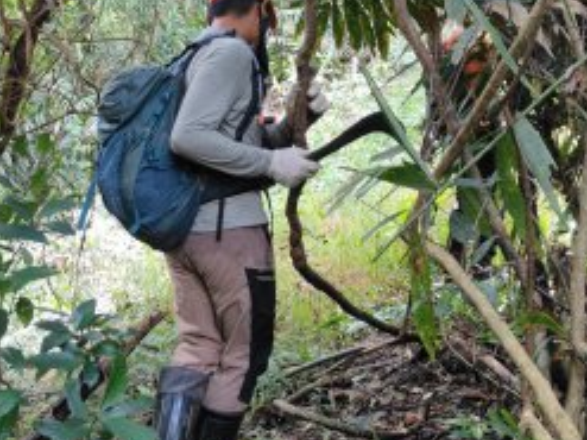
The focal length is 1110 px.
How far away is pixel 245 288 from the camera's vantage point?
120 inches

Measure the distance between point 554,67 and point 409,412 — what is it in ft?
4.27

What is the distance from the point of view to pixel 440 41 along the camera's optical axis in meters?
2.45

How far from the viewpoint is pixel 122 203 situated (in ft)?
9.51

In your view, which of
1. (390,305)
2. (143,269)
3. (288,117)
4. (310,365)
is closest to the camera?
(288,117)

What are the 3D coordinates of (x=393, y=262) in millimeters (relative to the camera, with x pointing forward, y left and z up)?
(4567, -405, -173)

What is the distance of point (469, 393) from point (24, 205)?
157 centimetres

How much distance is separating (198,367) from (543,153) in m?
1.67

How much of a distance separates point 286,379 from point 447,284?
0.70 metres

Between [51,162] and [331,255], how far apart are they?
1.95 m

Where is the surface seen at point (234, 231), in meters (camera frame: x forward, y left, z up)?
(3.01, 0.16, -0.03)

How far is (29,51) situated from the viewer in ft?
11.1

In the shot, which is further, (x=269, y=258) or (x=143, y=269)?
(x=143, y=269)

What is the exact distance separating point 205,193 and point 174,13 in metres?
1.72

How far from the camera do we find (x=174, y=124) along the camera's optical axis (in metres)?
2.87

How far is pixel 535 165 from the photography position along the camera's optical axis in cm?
158

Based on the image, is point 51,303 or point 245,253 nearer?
point 245,253

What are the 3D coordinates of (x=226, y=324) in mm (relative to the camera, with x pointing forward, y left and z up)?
(3109, 186, -291)

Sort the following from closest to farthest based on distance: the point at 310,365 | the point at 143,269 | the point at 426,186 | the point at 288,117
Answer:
the point at 426,186
the point at 288,117
the point at 310,365
the point at 143,269

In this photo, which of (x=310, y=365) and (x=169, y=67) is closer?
(x=169, y=67)

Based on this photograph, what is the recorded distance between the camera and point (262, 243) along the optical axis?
10.1 ft

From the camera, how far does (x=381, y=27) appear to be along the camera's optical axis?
2.94 meters

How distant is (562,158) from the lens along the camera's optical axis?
2396 millimetres
